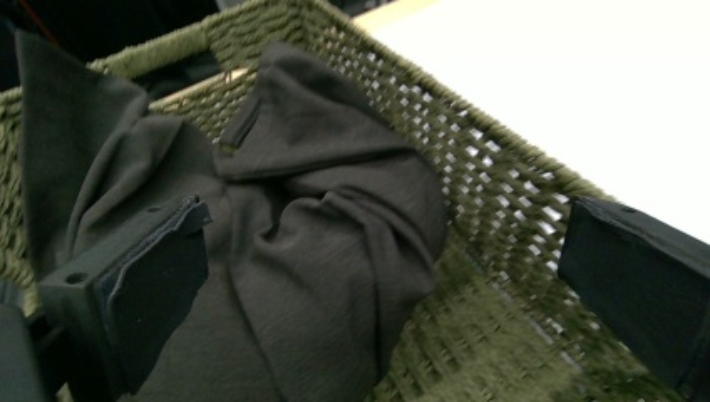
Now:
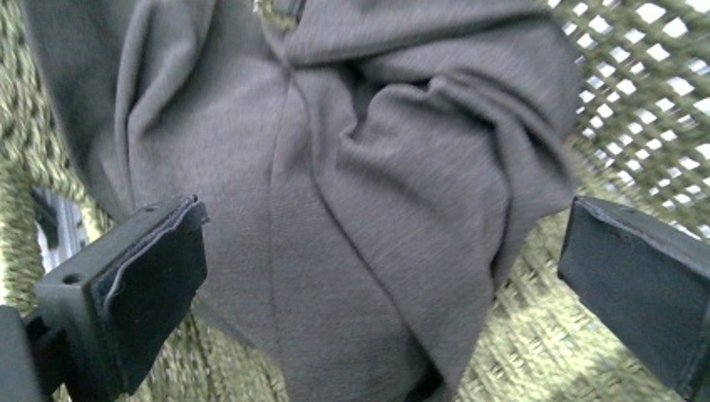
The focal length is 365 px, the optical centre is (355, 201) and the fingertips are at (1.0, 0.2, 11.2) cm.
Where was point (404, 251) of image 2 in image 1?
[285, 324]
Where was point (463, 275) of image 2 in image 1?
[328, 345]
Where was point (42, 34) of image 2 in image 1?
[31, 152]
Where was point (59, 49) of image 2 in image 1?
[42, 163]
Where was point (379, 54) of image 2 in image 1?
[294, 175]
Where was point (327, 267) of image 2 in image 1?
[218, 337]
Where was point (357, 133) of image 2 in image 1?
[272, 235]
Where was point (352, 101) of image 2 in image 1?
[271, 210]
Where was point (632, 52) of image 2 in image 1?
[473, 177]
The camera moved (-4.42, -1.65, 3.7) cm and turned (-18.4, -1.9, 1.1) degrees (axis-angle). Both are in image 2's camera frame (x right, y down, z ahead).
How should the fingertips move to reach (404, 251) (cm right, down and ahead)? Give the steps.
In image 1: (285, 324)
Lens distortion: small
With the camera's turn undone = (285, 324) rotated by (18.4, 1.9, -1.1) degrees = (302, 203)
Parallax in x = 302 − 404 = -102 px
Pixels from centre = 302 − 355 = -53 px
Depth = (focal length × move right − pixels from centre × move ahead) / parallax = (365 × (-4.42) − (-53) × 3.7) / (-102) = (-1613.3 − (-196.1)) / (-102) = -1417.2 / (-102) = 13.9 cm
Right of the camera = (x − centre x) × depth / focal length = (404 − 355) × 13.9 / 365 = 1.9 cm
Down from the camera = (y − centre y) × depth / focal length = (251 − 201) × 13.9 / 365 = 1.9 cm
Offset = (right, down, depth) − fingertips = (1.9, 1.9, 13.9) − (1.0, 0.2, 11.2) = (0.9, 1.7, 2.7) cm
Would the fingertips close on that exact spot? no
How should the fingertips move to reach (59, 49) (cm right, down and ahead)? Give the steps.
In image 1: (42, 163)
Lens distortion: small
With the camera's turn undone = (42, 163) rotated by (18.4, 1.9, -1.1) degrees = (35, 46)
Parallax in x = 35 − 59 = -24 px
Pixels from centre = 35 − 355 = -320 px
Depth = (focal length × move right − pixels from centre × move ahead) / parallax = (365 × (-4.42) − (-320) × 3.7) / (-24) = (-1613.3 − (-1184)) / (-24) = -429.3 / (-24) = 17.9 cm
Right of the camera ≈ -14.7 cm
Down from the camera ≈ -7.5 cm
Offset = (right, down, depth) − fingertips = (-14.7, -7.5, 17.9) − (1.0, 0.2, 11.2) = (-15.7, -7.7, 6.7) cm
Would the fingertips close on that exact spot? no
